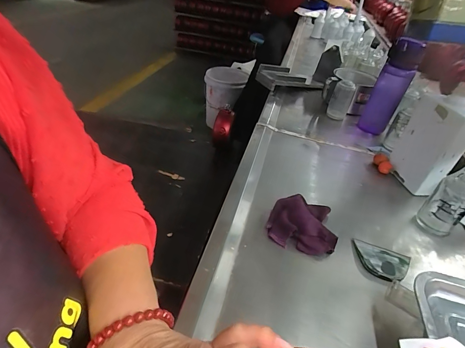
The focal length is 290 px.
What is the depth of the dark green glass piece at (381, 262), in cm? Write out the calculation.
Edge pixels: (351, 241), (410, 261)
Real span ~ 9.1 cm
Span in pixels = sqrt((410 - 351)**2 + (261 - 241)**2) = 62 px
Distance = focal length * real span / span in pixels = 290 * 9.1 / 62 = 42.6 cm
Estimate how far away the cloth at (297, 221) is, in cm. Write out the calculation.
Edge pixels: (268, 236), (336, 236)
Real span ~ 10.8 cm
Span in pixels = 336 - 268 = 68 px
Distance = focal length * real span / span in pixels = 290 * 10.8 / 68 = 46.1 cm
